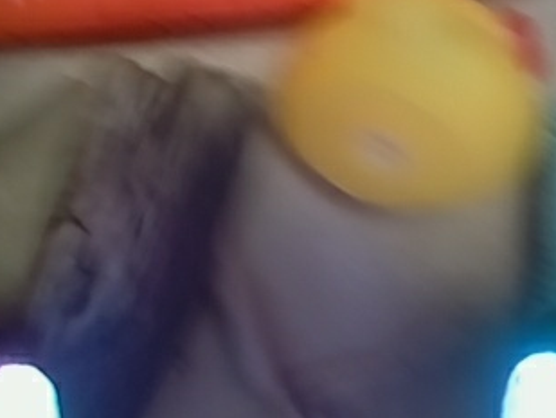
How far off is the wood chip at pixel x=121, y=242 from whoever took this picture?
7.7 cm or so.
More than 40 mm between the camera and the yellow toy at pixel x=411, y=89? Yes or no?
Yes.
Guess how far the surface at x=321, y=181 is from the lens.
Depth: 8.4 cm.
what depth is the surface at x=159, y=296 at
It's 8.0 cm away.
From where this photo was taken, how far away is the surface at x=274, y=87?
I'd estimate 8.2 cm.
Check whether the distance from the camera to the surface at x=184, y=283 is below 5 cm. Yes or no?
No.
